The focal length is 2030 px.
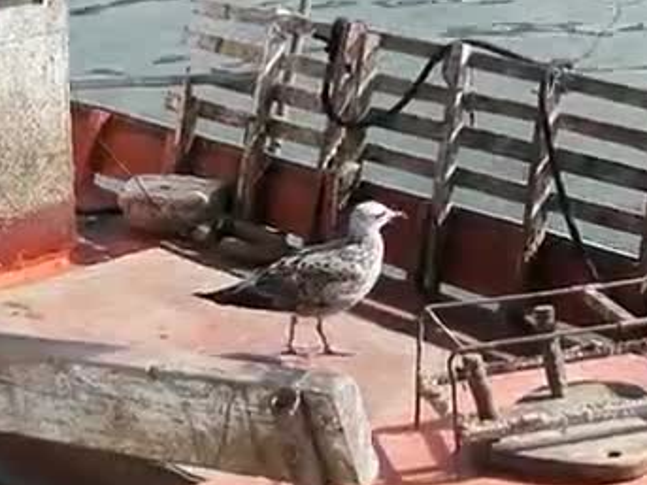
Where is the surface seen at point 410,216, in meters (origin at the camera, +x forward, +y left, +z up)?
(7.51, -0.32, 0.10)

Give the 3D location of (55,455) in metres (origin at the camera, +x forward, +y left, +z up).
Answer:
(5.63, 0.74, -0.59)

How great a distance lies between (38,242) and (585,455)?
9.58 ft

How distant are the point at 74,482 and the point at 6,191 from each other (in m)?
1.67

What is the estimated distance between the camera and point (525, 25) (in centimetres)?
1592

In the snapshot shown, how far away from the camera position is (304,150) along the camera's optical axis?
340 inches

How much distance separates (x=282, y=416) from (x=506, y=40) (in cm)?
1229

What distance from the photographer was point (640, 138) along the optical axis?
681cm

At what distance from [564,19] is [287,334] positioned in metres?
10.2

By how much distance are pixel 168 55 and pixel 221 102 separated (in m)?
6.02

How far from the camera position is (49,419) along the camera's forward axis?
349 centimetres

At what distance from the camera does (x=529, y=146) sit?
723 centimetres

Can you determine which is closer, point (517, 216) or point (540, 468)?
point (540, 468)

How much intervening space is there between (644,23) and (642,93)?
919 centimetres

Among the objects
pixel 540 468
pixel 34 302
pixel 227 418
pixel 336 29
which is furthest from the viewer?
pixel 336 29

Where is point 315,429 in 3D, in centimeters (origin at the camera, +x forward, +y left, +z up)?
(318, 1, -29)

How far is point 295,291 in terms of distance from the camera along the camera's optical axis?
5.99m

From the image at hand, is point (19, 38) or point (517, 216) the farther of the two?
point (517, 216)

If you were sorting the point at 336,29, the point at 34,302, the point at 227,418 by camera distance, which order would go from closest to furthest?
the point at 227,418 → the point at 34,302 → the point at 336,29

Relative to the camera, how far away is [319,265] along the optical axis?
6036 mm

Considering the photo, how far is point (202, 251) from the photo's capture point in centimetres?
764

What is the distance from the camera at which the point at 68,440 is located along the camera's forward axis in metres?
3.52

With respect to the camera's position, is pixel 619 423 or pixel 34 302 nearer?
pixel 619 423
